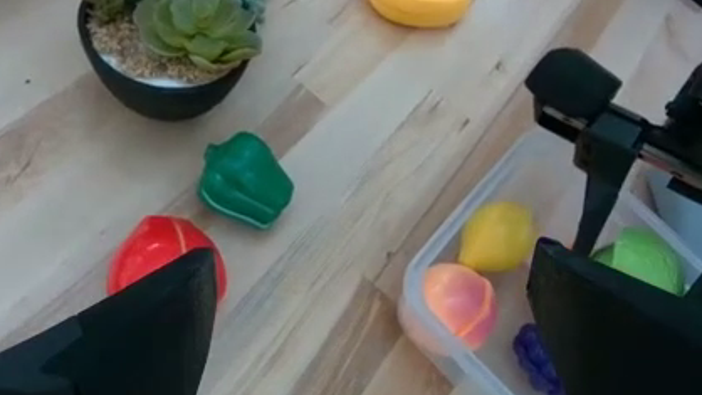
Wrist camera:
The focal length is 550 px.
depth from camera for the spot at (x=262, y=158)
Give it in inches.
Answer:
about 12.4in
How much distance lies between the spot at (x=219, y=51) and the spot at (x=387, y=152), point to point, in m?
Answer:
about 0.149m
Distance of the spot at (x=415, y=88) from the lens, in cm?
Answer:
about 42.9cm
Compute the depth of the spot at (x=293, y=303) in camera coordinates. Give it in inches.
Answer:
about 12.9in
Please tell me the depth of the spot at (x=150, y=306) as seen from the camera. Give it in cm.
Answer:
about 7.7cm
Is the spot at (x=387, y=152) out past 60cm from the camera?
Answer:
no
